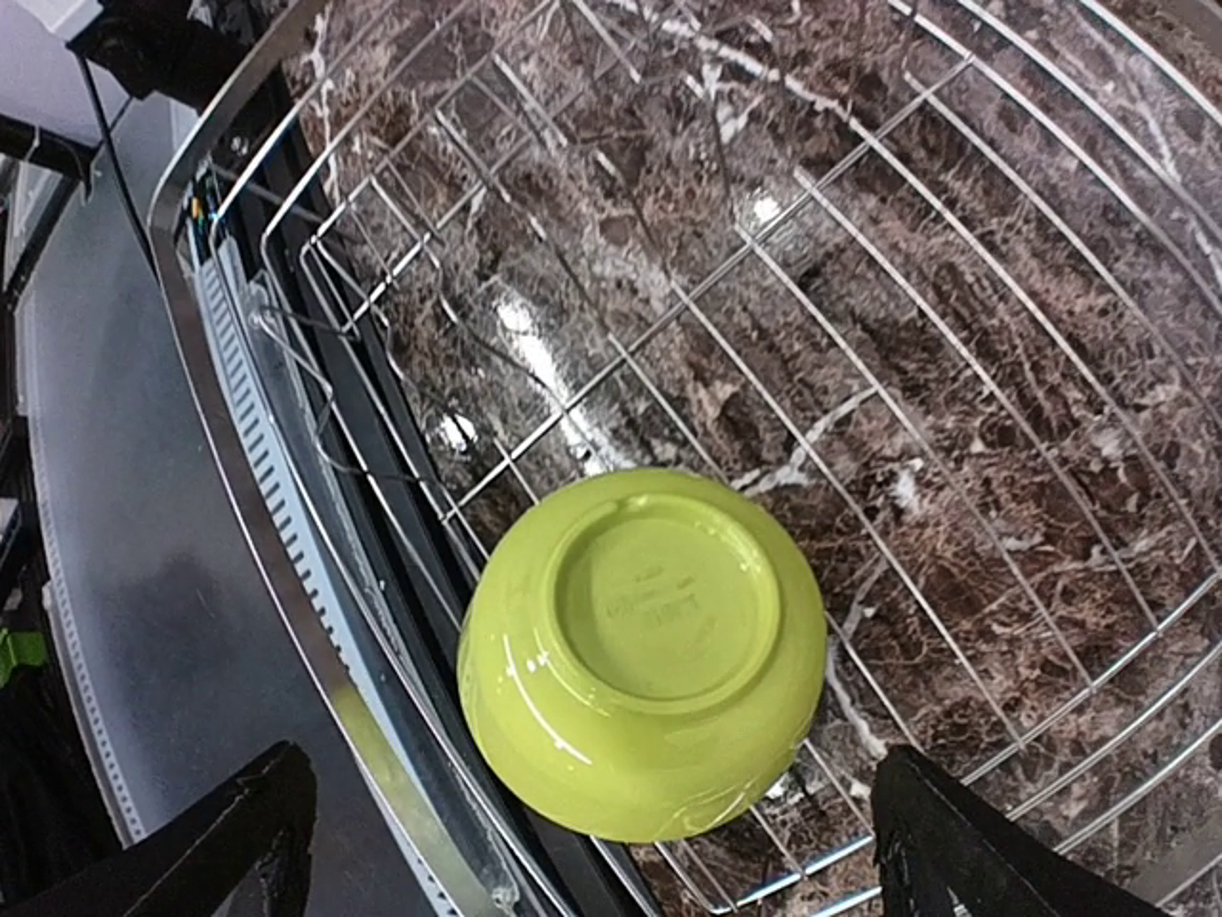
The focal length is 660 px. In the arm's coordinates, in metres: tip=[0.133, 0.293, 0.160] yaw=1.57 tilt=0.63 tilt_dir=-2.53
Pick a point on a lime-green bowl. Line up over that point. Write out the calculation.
Lime-green bowl: at (642, 654)
Where the gripper would land: (679, 706)
Offset right in the picture ≈ -0.012 m
Offset up in the picture ≈ 0.010 m
Picture right, in the arm's axes = (cos(yaw), sin(yaw)) = (cos(1.57), sin(1.57)) = (0.001, 1.000)
Picture up, in the arm's axes = (-sin(yaw), cos(yaw)) = (-1.000, 0.001)
Move = offset right · picture right + offset up · picture up = -0.012 · (0.001, 1.000) + 0.010 · (-1.000, 0.001) = (-0.010, -0.012) m
New position = tip + move = (0.133, 0.293) + (-0.010, -0.012) = (0.123, 0.281) m
Length of the move = √((-0.010)² + (-0.012)²) = 0.016 m
Lined up already (within 0.02 m)? 0.016 < 0.02, so yes
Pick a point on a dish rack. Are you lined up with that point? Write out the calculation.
Dish rack: at (287, 253)
Where the gripper would land: (679, 706)
Offset right in the picture ≈ -0.265 m
Offset up in the picture ≈ 0.192 m
Picture right, in the arm's axes = (cos(yaw), sin(yaw)) = (cos(1.57), sin(1.57)) = (0.001, 1.000)
Picture up, in the arm's axes = (-sin(yaw), cos(yaw)) = (-1.000, 0.001)
Move = offset right · picture right + offset up · picture up = -0.265 · (0.001, 1.000) + 0.192 · (-1.000, 0.001) = (-0.192, -0.265) m
New position = tip + move = (0.133, 0.293) + (-0.192, -0.265) = (-0.059, 0.028) m
Length of the move = √((-0.192)² + (-0.265)²) = 0.327 m
Lined up (within 0.02 m)? 0.327 ≥ 0.02, so no
